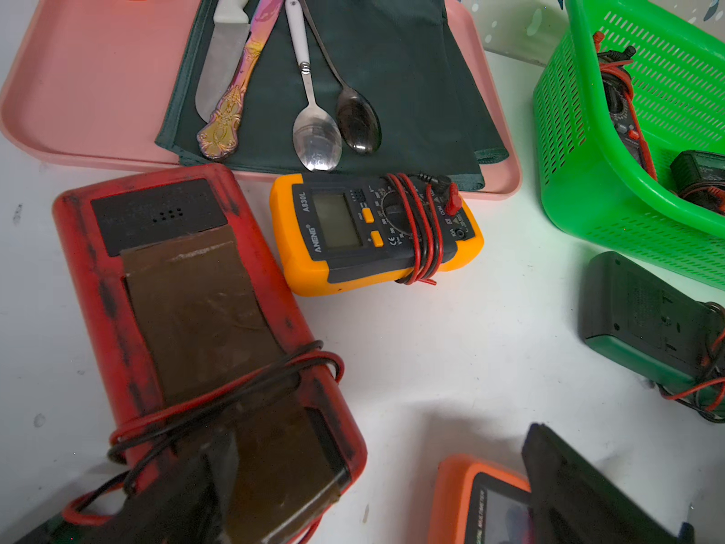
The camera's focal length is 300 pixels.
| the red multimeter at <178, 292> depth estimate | 15.3 cm |
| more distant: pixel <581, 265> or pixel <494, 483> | Pixel <581, 265> |
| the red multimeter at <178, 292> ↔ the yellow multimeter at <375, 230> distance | 10.7 cm |
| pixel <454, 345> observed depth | 22.0 cm |
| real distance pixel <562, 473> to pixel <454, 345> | 14.7 cm |
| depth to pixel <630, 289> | 24.3 cm |
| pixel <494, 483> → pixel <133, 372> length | 17.6 cm |
